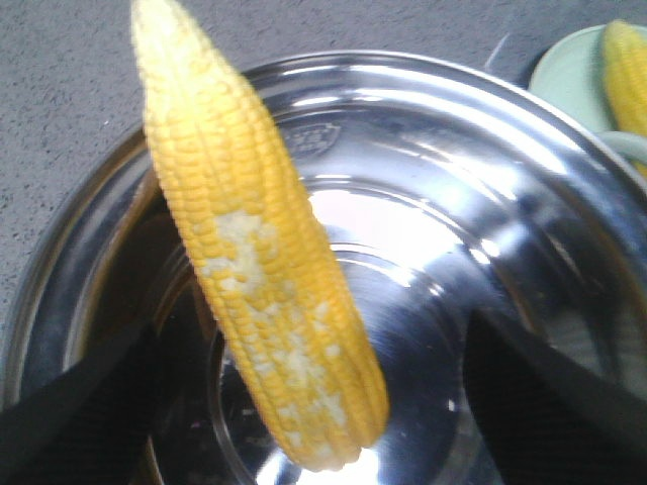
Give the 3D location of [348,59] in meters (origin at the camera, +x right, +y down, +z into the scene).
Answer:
(0.015, -0.065, 0.203)

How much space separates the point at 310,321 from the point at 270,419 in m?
0.041

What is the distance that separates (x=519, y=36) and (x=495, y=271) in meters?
0.234

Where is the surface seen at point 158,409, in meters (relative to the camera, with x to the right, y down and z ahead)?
(-0.066, 0.081, 0.218)

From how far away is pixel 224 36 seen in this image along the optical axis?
366 millimetres

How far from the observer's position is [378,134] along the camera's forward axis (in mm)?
224

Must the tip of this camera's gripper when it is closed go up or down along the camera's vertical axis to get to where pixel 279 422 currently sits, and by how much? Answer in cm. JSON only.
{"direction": "down", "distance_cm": 4.4}

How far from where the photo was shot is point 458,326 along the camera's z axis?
0.861 ft

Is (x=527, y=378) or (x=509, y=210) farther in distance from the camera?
(x=509, y=210)

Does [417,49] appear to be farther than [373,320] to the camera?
Yes

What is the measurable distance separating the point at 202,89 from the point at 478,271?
171 mm

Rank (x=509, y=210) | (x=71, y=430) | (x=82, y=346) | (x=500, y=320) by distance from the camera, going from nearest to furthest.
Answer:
(x=71, y=430) → (x=500, y=320) → (x=82, y=346) → (x=509, y=210)

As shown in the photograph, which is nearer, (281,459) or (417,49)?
(281,459)

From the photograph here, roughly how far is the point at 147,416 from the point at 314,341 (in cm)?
7.7

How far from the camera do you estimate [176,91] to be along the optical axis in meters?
0.147

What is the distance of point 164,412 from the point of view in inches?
8.63

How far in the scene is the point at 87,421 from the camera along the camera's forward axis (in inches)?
3.33

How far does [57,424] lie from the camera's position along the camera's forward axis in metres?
0.075

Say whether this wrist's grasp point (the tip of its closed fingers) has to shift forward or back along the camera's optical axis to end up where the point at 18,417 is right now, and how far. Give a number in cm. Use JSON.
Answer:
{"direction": "back", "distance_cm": 4.3}

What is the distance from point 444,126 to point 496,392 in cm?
13.6

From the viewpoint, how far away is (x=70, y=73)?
339 mm

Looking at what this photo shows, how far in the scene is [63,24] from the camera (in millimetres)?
352

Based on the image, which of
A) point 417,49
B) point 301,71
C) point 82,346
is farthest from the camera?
point 417,49

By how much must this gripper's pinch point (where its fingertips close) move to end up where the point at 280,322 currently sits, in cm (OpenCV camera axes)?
(-1.1, 0.4, 4.9)

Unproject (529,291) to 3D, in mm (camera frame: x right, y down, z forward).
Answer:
(103, 33, 239)

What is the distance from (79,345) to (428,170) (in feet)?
0.534

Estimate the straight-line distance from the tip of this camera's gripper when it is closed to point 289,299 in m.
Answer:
0.051
